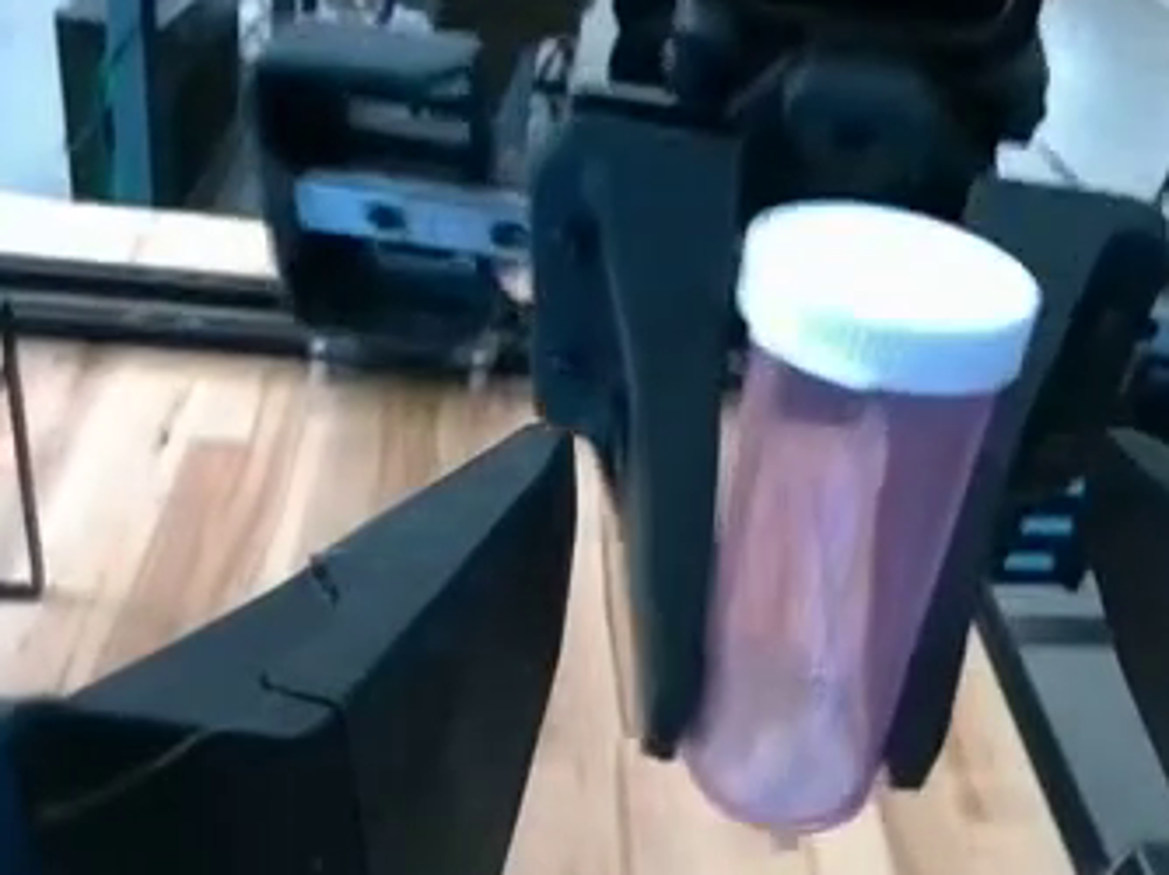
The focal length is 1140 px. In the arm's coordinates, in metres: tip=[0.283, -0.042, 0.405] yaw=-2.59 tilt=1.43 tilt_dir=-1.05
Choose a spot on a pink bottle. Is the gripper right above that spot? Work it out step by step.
Pink bottle: pixel (887, 299)
Where the gripper would land: (853, 484)
Gap right in the image ≈ -0.002 m
Gap up in the image ≈ -0.002 m
Image right, in the arm's axes = (cos(yaw), sin(yaw)) = (cos(-2.59), sin(-2.59)) = (-0.852, -0.524)
Image up, in the arm's axes = (-sin(yaw), cos(yaw)) = (0.524, -0.852)
Move = gap right * image right + gap up * image up = -0.002 * (-0.852, -0.524) + (-0.002) * (0.524, -0.852) = (0.001, 0.003) m
Target = tip + move = (0.283, -0.042) + (0.001, 0.003) = (0.284, -0.039) m
Distance to move = sqrt(0.001^2 + 0.003^2) = 0.003 m
Lined up (within 0.02 m)? 0.003 < 0.02, so yes
